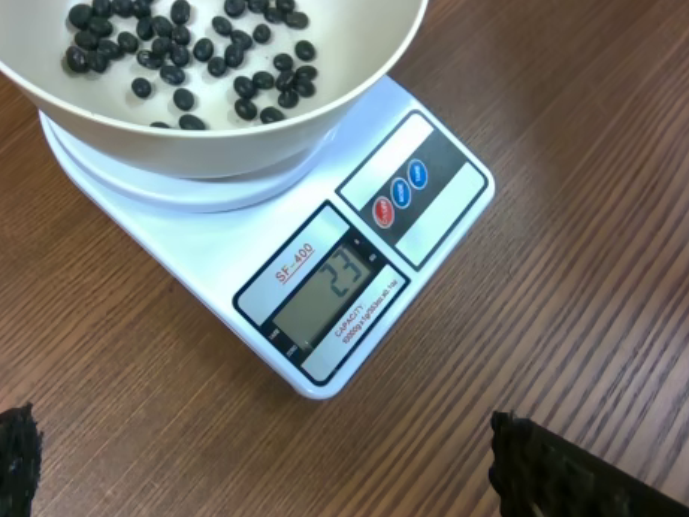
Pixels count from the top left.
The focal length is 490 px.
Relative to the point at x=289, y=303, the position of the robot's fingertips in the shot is lower.
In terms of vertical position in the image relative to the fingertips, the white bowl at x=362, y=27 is further up.
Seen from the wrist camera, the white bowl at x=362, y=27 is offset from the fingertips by 4 cm right.
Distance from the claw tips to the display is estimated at 13 cm.
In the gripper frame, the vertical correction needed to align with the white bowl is 7 cm up.
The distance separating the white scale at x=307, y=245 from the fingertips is 14 cm.
